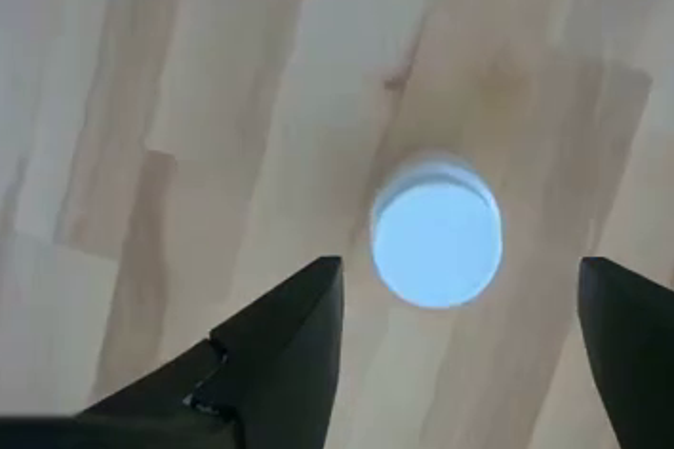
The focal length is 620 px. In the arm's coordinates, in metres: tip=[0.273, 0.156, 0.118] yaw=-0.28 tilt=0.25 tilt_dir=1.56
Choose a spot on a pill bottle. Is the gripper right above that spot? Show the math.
Pill bottle: at (435, 242)
Going straight down, the gripper lands at: (470, 228)
Gap right in the picture: about -0.010 m
Gap up in the picture: about -0.005 m
Picture right, in the arm's axes = (cos(yaw), sin(yaw)) = (cos(-0.28), sin(-0.28)) = (0.961, -0.276)
Picture up, in the arm's axes = (-sin(yaw), cos(yaw)) = (0.276, 0.961)
Move = gap right * picture right + gap up * picture up = -0.010 * (0.961, -0.276) + (-0.005) * (0.276, 0.961) = (-0.011, -0.002) m
Target = tip + move = (0.273, 0.156) + (-0.011, -0.002) = (0.262, 0.154) m
Distance to move = sqrt((-0.011)^2 + (-0.002)^2) = 0.011 m
Lined up (within 0.02 m)? 0.011 < 0.02, so yes
